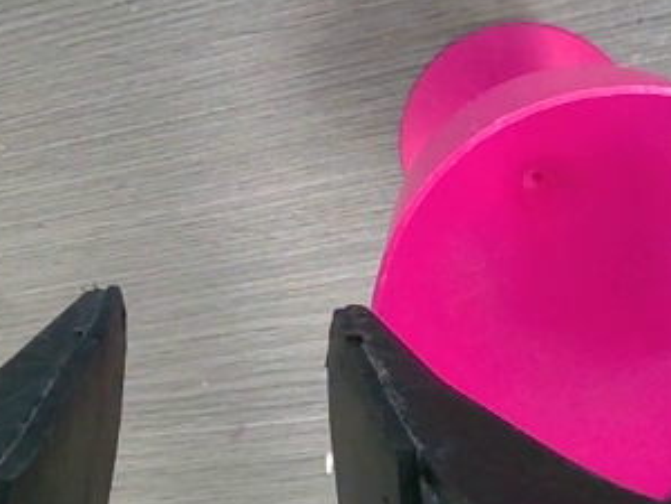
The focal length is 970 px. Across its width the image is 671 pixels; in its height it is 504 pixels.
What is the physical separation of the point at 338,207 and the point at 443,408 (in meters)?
0.23

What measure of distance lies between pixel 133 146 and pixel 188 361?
3.20 inches

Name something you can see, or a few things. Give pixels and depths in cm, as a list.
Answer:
- pink goblet (651, 285): 17.4 cm

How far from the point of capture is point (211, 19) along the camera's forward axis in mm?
312

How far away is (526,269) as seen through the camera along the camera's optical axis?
0.580 ft

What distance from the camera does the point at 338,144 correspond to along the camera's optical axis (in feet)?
1.06

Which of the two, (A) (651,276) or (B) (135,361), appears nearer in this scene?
(A) (651,276)

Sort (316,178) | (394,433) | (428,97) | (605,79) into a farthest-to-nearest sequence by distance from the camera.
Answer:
(316,178) > (428,97) > (605,79) > (394,433)

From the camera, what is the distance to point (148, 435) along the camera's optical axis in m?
0.36

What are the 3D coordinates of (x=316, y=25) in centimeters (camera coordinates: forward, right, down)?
(31.0, -0.7, -7.3)

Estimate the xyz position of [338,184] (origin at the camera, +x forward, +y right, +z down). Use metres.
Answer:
(0.326, 0.000, -0.023)

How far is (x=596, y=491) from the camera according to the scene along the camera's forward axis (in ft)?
0.26

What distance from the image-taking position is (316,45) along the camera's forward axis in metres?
0.31

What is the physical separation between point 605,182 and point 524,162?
0.01 meters

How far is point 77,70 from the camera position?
1.051 ft

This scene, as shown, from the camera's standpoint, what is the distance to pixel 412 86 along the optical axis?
311 mm

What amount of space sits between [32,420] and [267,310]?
0.824 feet

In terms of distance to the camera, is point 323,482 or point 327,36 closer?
point 327,36
